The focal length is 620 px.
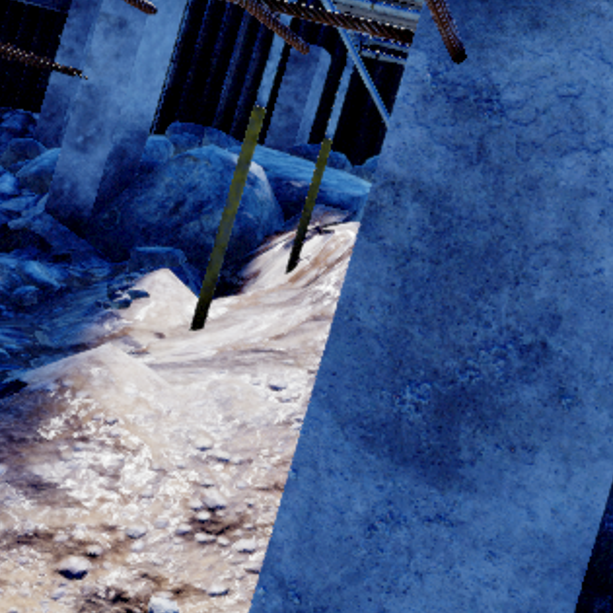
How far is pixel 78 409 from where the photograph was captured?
275 centimetres

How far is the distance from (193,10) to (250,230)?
1033 cm

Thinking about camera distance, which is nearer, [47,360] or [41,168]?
[47,360]

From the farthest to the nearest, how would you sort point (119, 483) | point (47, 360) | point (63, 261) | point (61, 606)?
point (63, 261)
point (47, 360)
point (119, 483)
point (61, 606)

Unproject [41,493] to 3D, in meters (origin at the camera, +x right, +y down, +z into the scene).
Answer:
(-0.82, 0.57, 2.30)

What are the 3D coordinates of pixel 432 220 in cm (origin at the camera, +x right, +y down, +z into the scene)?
(26, -17, 121)

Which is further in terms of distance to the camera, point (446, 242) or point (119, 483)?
point (119, 483)

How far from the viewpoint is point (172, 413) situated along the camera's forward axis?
2913 mm

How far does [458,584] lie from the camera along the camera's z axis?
1.28 meters

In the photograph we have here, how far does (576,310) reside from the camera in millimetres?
1135

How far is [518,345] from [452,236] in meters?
0.25

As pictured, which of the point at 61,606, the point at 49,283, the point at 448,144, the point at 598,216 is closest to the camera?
the point at 598,216

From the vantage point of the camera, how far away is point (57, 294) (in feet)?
19.3

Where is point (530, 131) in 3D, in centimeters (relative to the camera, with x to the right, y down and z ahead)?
(43, -34, 112)

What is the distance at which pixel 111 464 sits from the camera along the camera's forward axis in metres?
2.54

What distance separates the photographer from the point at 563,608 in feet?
3.97

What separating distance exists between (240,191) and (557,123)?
11.4 feet

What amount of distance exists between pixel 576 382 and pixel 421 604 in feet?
1.75

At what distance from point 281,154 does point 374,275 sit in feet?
27.8

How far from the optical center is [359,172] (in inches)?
422

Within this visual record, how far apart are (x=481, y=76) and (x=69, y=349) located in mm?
3813

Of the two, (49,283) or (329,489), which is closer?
(329,489)

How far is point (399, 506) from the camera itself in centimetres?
130
